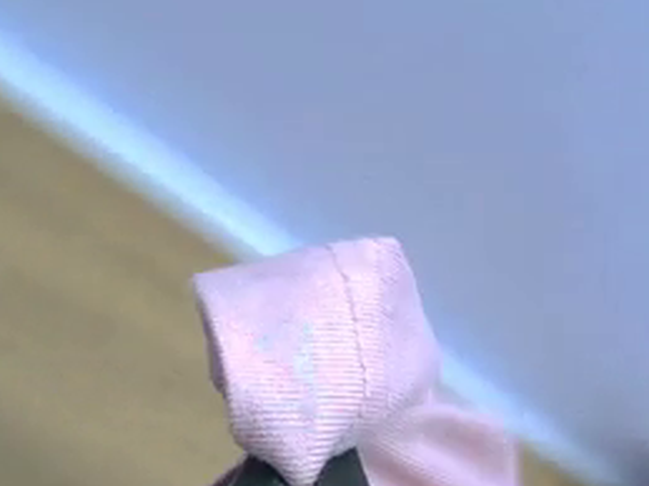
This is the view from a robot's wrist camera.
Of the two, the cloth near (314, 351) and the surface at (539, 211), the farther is the surface at (539, 211).
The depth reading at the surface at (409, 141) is 72.3 centimetres.
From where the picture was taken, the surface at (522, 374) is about 85.8 centimetres away.
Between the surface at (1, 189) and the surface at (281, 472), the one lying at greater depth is the surface at (1, 189).
